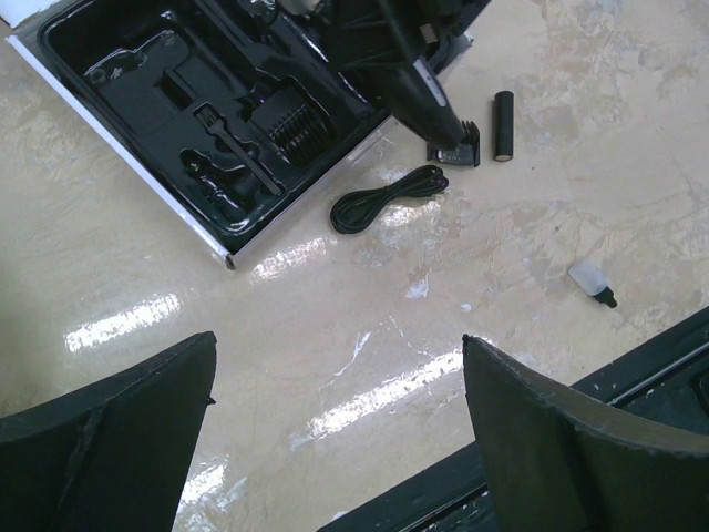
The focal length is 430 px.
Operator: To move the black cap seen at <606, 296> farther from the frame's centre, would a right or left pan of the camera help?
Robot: Left.
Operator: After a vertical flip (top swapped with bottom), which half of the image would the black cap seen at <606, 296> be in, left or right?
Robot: Right.
